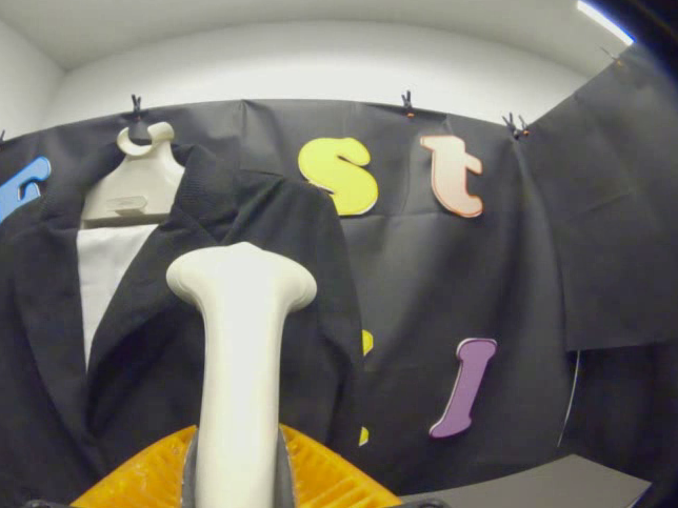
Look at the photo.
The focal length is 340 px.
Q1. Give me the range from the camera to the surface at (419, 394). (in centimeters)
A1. 72.7 centimeters

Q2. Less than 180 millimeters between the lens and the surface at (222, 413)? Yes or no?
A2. Yes

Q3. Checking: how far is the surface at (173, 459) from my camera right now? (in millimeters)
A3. 86 millimeters

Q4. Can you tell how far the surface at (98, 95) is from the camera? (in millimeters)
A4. 1313 millimeters

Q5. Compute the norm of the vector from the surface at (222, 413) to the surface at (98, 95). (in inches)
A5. 79.8 inches

